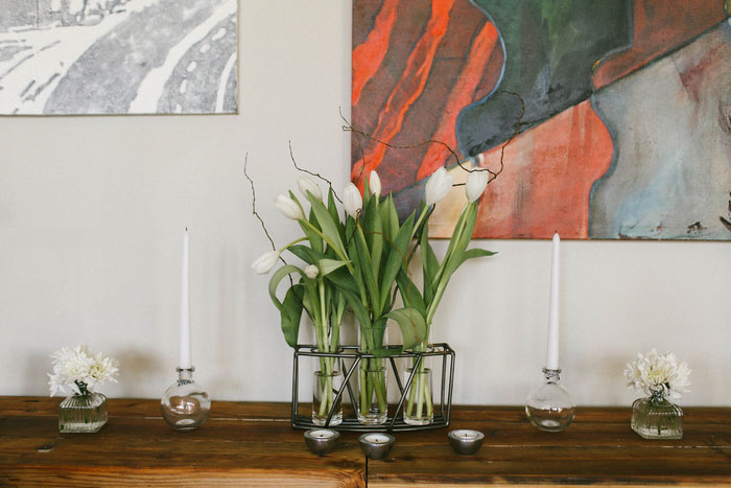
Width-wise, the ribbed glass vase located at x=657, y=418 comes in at 0.09 m.
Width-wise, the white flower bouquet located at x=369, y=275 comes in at 0.38 m.
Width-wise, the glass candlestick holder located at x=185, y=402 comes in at 0.08 m.
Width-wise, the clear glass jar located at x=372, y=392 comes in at 0.05 m.
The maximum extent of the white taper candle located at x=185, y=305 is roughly 0.23 m.
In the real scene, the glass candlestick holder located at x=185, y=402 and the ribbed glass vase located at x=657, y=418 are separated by 0.76 m, point to point.
